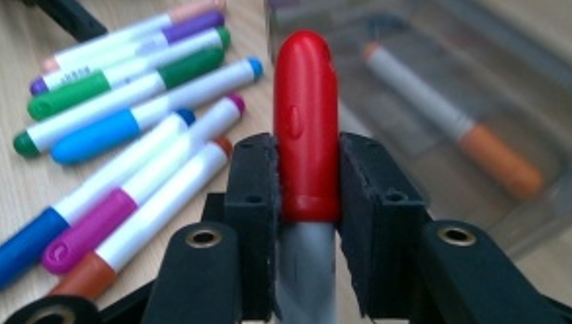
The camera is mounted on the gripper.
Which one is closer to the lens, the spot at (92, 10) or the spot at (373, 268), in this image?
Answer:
the spot at (373, 268)
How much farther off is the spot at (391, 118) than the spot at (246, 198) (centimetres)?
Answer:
12.7cm
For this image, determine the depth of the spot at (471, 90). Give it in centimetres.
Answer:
14.7cm
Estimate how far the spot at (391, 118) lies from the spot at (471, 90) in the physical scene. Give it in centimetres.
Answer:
5.8cm
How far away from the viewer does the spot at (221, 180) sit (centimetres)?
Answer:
23.3cm
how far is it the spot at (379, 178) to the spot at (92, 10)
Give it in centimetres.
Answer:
30.8cm
